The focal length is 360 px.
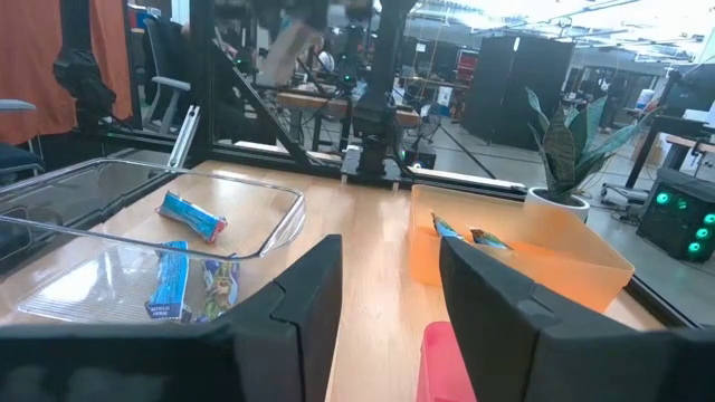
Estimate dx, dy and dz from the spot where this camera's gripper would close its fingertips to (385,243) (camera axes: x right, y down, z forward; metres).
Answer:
(0.034, 0.043, 0.419)

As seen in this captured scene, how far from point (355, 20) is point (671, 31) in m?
4.862

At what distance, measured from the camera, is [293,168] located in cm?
76.5

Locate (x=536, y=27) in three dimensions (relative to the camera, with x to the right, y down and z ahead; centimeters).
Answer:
(202.8, -195.3, 401.3)

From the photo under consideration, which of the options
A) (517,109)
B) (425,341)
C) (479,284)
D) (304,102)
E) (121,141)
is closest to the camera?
(479,284)

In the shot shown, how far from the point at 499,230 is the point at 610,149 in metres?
0.203

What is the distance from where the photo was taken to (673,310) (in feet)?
1.452

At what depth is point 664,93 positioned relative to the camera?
8.998ft

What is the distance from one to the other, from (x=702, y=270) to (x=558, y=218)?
2.497m

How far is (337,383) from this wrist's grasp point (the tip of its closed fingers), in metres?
0.230

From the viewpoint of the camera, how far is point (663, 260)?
7.427 ft

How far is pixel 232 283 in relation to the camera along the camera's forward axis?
0.272 m

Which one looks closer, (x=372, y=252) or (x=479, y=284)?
(x=479, y=284)

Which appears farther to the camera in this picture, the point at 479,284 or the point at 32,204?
the point at 32,204

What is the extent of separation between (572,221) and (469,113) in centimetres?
412.4

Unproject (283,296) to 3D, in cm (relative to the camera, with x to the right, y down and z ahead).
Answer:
(-1.4, 1.8, 7.0)

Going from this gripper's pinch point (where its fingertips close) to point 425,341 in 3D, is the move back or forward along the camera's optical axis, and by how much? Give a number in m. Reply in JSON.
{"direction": "forward", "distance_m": 0.160}

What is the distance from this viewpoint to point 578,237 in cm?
51.5

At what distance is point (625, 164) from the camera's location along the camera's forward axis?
3.439 meters

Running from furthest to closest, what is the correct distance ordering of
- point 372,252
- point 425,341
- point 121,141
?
point 121,141 → point 372,252 → point 425,341

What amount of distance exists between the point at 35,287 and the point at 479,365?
1.385 feet

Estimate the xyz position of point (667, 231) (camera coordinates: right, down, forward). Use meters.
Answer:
(2.094, 0.200, 2.404)

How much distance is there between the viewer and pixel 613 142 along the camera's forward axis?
545 millimetres

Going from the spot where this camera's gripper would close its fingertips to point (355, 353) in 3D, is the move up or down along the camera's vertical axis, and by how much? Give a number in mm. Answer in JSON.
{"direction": "down", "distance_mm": 118}

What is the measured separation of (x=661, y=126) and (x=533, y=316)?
349.1 centimetres

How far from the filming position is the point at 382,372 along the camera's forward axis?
1.018ft

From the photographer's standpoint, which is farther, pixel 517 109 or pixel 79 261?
pixel 517 109
